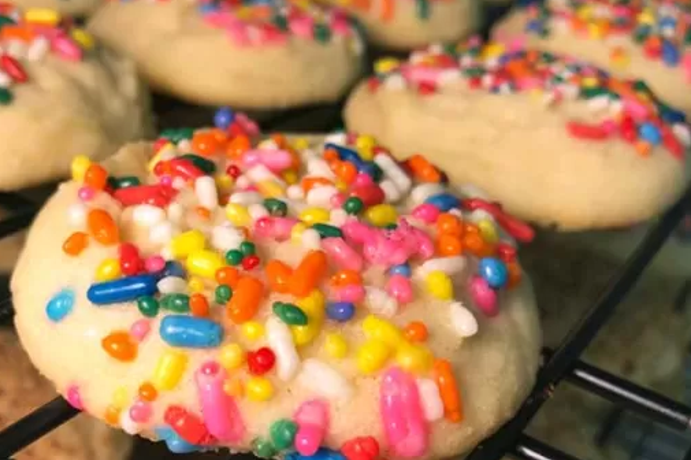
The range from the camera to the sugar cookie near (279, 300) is 14.4 centimetres.
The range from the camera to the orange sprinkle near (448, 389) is 14.2 centimetres.
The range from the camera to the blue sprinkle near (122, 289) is 14.3 centimetres.
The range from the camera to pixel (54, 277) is 15.2 centimetres.
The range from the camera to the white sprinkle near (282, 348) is 14.0 centimetres.
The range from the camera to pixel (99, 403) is 14.3 centimetres.
